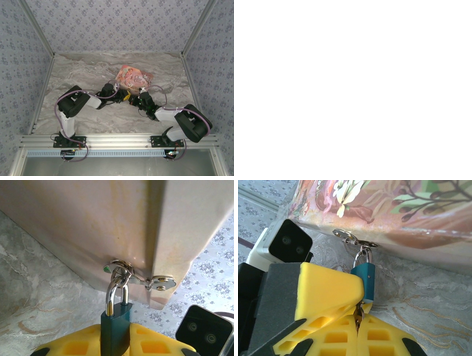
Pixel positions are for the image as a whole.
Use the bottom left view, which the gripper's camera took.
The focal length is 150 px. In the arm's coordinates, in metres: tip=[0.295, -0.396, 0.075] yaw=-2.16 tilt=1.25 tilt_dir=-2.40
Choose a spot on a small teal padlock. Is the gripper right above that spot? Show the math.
Small teal padlock: at (116, 317)
Where the gripper would land: (37, 308)
Gap right in the image ≈ -0.004 m
Gap up in the image ≈ 0.022 m (measured in the arm's xy plane; from this camera angle, the point appears below the landing spot)
Image right, in the arm's axes = (cos(yaw), sin(yaw)) = (cos(-2.16), sin(-2.16)) = (-0.556, -0.831)
Image up, in the arm's axes = (-sin(yaw), cos(yaw)) = (0.831, -0.556)
Move = gap right * image right + gap up * image up = -0.004 * (-0.556, -0.831) + 0.022 * (0.831, -0.556) = (0.021, -0.009) m
New position = tip + move = (0.295, -0.396) + (0.021, -0.009) = (0.316, -0.405) m
Length of the move = sqrt(0.021^2 + (-0.009)^2) = 0.023 m
Lined up (within 0.02 m)? 0.023 >= 0.02, so no
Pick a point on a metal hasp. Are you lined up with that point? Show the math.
Metal hasp: at (142, 280)
Where the gripper would land: (37, 308)
Gap right in the image ≈ 0.021 m
Gap up in the image ≈ 0.028 m
Image right, in the arm's axes = (cos(yaw), sin(yaw)) = (cos(-2.16), sin(-2.16)) = (-0.556, -0.831)
Image up, in the arm's axes = (-sin(yaw), cos(yaw)) = (0.831, -0.556)
Move = gap right * image right + gap up * image up = 0.021 * (-0.556, -0.831) + 0.028 * (0.831, -0.556) = (0.012, -0.033) m
New position = tip + move = (0.295, -0.396) + (0.012, -0.033) = (0.307, -0.429) m
Length of the move = sqrt(0.012^2 + (-0.033)^2) = 0.035 m
Lined up (within 0.02 m)? 0.035 >= 0.02, so no
